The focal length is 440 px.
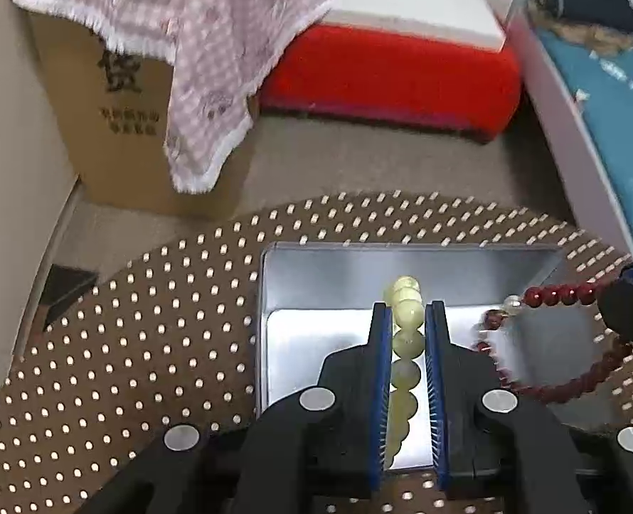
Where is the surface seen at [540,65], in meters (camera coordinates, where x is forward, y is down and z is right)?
(1.039, -0.540, 0.618)

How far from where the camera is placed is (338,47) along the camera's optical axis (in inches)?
42.85

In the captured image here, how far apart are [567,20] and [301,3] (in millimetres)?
766

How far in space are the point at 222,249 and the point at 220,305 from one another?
3.6 cm

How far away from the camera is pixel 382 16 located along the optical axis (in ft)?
3.427

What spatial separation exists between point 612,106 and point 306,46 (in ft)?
2.717

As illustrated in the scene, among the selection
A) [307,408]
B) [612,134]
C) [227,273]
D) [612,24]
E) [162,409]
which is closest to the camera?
[307,408]

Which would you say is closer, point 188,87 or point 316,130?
point 188,87

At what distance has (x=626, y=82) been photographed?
3.083 ft

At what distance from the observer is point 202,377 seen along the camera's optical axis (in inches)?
8.64

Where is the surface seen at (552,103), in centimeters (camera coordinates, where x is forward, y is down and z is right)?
(97.9, -40.0, 60.8)

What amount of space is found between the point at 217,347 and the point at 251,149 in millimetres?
1092

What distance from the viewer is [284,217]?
27.5cm

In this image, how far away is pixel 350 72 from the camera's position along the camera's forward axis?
3.788 ft

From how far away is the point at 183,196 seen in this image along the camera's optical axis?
3.482 feet

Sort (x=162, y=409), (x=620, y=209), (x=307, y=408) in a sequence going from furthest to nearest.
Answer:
(x=620, y=209)
(x=162, y=409)
(x=307, y=408)

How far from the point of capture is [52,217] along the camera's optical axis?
99.4 centimetres

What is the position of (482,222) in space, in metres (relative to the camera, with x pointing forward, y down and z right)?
(0.281, -0.023, 0.112)

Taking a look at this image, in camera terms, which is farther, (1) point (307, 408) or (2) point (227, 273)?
(2) point (227, 273)

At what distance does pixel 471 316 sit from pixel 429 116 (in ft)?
3.798

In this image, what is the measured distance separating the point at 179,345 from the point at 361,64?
42.86 inches

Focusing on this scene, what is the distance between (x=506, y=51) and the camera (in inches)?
42.59

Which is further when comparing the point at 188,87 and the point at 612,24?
the point at 612,24
